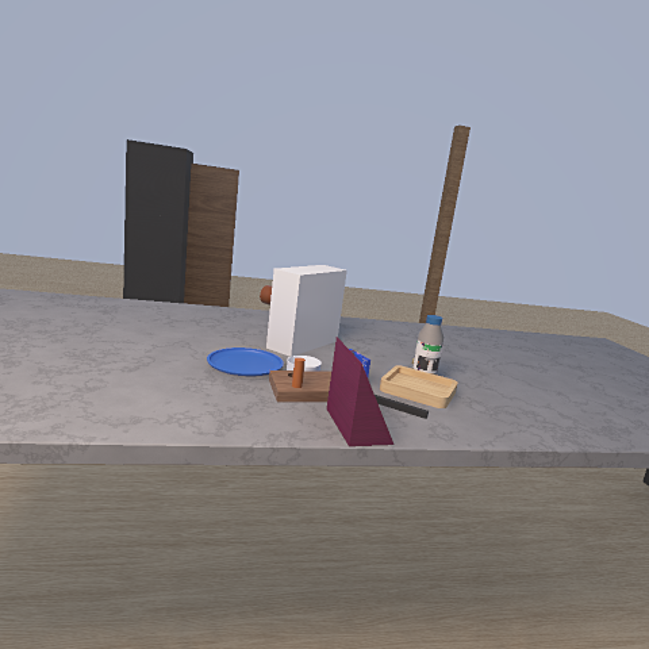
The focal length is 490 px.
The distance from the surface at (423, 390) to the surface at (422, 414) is 4 inches.
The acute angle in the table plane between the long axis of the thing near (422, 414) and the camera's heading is 64 deg.
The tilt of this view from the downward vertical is 75 deg.
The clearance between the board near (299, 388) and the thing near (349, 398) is 1 inch.
